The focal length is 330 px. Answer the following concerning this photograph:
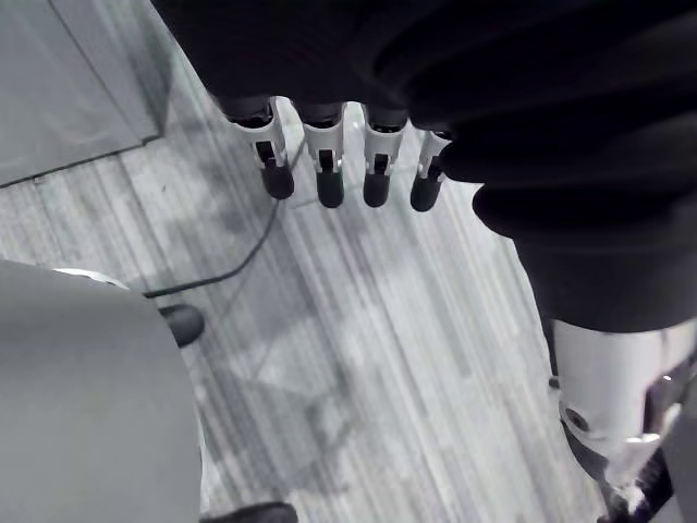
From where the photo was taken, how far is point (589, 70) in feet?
0.132

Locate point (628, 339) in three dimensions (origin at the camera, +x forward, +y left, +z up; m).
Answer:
(0.097, -0.081, -0.020)

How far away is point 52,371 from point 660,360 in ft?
0.696

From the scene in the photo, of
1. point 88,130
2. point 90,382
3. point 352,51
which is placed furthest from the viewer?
point 88,130

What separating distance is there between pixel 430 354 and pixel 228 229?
0.495 m

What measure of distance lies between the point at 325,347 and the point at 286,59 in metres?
0.614

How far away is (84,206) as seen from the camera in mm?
514

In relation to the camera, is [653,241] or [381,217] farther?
[381,217]

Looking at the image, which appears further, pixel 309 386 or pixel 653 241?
pixel 309 386

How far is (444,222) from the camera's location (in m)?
0.750

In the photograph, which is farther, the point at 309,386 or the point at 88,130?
the point at 309,386

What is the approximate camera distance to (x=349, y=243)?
667 millimetres

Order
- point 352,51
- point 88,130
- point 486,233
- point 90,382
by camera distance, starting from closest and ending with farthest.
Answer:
point 352,51 < point 90,382 < point 88,130 < point 486,233

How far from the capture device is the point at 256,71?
0.069 metres

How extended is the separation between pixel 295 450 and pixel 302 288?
309mm

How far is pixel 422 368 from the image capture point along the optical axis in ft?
2.367

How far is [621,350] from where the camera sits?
0.102 metres

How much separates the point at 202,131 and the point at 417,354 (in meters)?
0.609

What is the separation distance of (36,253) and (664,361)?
71.3 cm

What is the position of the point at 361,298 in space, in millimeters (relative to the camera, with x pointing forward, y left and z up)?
(674, -4, -51)

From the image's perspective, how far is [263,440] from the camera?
60.2 centimetres

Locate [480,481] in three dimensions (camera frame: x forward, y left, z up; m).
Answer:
(0.757, -0.281, -0.481)

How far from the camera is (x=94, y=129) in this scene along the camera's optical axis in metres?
0.482
